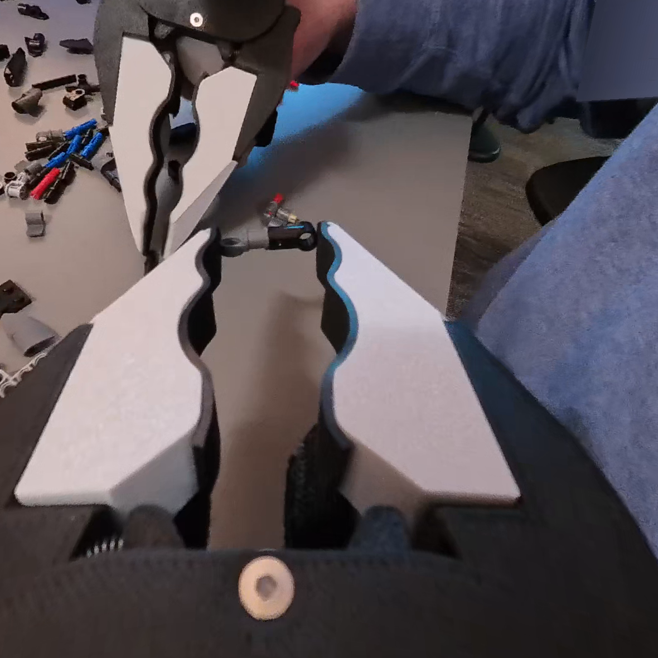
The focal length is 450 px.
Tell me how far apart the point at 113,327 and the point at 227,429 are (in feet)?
0.39

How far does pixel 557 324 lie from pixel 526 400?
152 millimetres

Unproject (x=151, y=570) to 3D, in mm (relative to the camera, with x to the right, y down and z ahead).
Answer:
(-21, 27, 52)

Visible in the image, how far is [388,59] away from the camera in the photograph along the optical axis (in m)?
0.29

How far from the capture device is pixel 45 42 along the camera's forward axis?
0.30 meters

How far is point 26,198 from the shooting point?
22.4 cm

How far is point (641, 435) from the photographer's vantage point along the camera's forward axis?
0.573 feet

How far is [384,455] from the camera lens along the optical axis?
71mm

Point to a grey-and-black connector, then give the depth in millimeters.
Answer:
[267, 238], 138 millimeters

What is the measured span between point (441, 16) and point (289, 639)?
34.0 centimetres

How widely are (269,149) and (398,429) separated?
0.27 meters

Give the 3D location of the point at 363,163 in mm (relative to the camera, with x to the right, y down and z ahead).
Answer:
(22, -121, 318)

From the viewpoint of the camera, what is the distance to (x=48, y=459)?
0.06 meters

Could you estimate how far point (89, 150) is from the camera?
248mm

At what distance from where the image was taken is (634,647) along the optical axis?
5.7 cm
